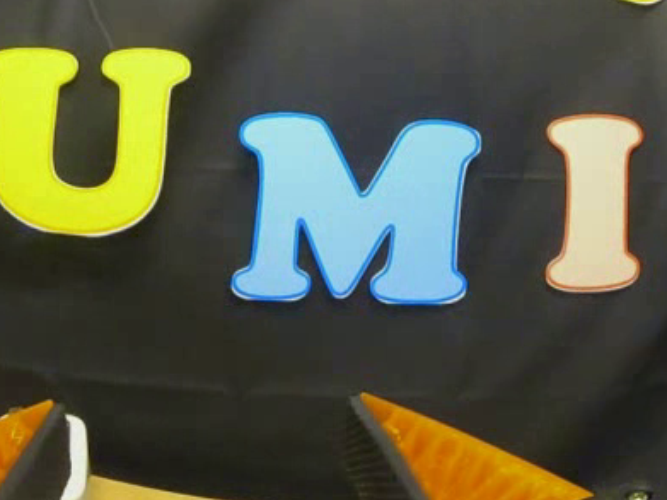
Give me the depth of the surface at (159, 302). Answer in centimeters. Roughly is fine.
Close to 80 cm.

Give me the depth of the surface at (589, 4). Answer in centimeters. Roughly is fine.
Close to 81 cm.

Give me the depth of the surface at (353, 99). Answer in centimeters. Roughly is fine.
Close to 79 cm.

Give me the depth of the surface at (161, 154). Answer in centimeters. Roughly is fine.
Close to 75 cm.

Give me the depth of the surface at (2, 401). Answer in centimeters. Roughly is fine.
Close to 80 cm.

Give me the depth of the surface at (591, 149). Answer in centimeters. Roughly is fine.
Close to 82 cm.

